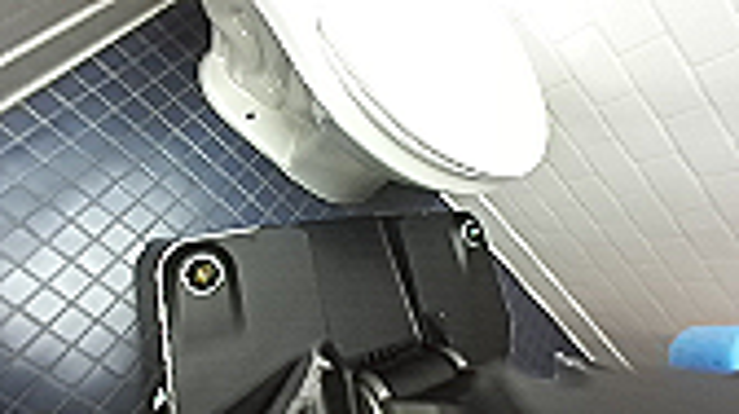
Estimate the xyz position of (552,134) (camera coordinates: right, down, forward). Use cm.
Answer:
(42.0, -18.6, 88.1)

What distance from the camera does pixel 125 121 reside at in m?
0.802

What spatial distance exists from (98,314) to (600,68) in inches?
40.10

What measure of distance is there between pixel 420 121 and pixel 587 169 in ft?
1.806

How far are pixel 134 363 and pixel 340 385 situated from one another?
42.3 cm

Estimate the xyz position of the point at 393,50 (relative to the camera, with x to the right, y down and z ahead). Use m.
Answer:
(0.042, -0.237, 0.560)

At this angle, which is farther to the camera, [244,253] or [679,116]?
[679,116]

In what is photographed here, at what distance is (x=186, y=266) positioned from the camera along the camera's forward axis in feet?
1.740

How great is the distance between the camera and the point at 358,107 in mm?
562

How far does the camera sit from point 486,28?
2.253 ft

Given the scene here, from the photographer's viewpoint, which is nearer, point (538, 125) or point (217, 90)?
point (538, 125)

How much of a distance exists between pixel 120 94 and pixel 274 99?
0.316 m

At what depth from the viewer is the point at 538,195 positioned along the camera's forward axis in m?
1.037

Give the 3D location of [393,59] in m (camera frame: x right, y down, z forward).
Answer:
(0.042, -0.223, 0.557)

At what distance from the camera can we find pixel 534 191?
103.7 centimetres

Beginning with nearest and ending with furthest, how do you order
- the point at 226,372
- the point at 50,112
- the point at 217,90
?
1. the point at 226,372
2. the point at 50,112
3. the point at 217,90

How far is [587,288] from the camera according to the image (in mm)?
1203

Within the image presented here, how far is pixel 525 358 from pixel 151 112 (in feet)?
4.189

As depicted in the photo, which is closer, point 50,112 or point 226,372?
point 226,372

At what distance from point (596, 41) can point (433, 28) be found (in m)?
0.314

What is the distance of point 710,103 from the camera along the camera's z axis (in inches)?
26.41

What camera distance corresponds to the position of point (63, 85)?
29.89 inches

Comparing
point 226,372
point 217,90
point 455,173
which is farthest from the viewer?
point 217,90
